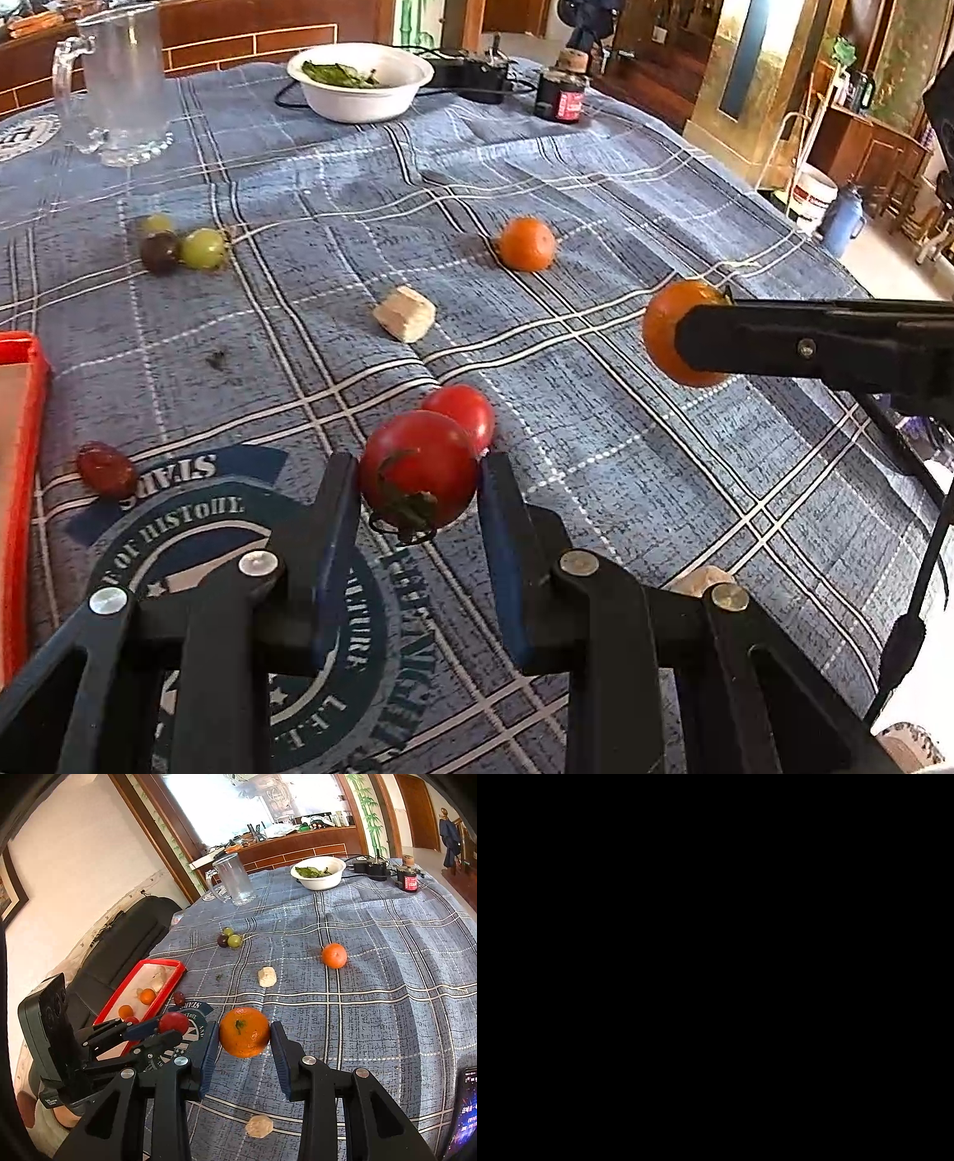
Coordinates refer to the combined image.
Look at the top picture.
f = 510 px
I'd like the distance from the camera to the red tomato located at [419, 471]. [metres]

About 0.111 m

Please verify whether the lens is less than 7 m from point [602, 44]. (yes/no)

Yes

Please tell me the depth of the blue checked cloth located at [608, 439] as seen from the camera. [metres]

About 0.245 m

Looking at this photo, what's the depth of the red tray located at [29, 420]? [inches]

About 6.2 in

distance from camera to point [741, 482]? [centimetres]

About 23.6 cm

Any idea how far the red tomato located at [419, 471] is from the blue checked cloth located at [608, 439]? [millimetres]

About 155 mm

